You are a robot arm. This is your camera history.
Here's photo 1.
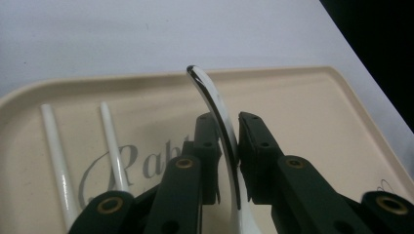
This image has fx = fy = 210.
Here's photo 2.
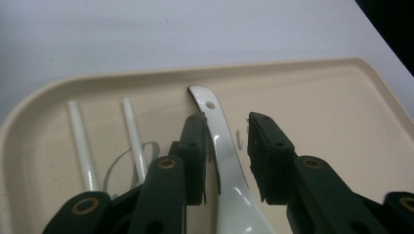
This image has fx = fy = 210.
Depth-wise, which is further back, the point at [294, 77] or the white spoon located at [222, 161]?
point at [294, 77]
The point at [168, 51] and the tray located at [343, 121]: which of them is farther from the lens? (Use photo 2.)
tray located at [343, 121]
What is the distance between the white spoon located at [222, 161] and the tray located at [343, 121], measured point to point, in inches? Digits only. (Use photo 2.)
7.0
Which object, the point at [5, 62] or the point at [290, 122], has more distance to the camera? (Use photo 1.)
point at [290, 122]
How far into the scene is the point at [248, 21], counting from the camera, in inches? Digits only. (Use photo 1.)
10.1
